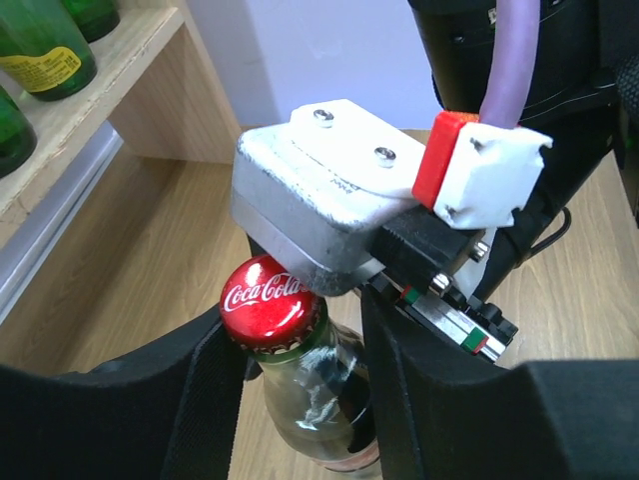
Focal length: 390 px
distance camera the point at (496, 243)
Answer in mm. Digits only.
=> 153
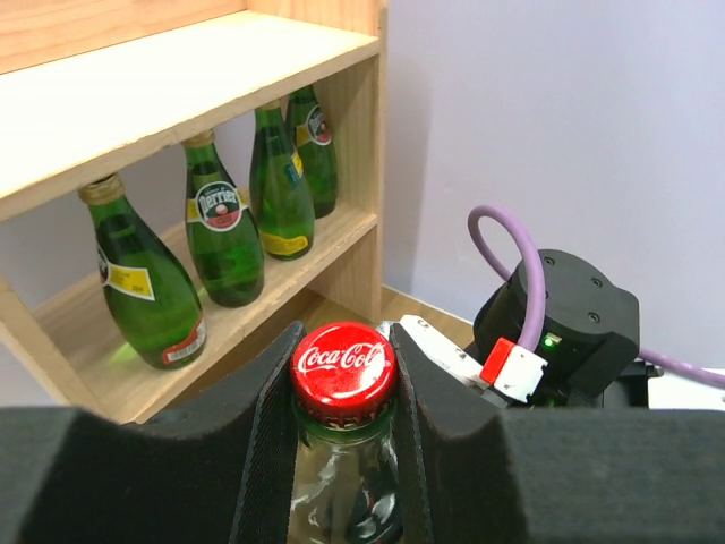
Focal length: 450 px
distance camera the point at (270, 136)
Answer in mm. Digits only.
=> 434
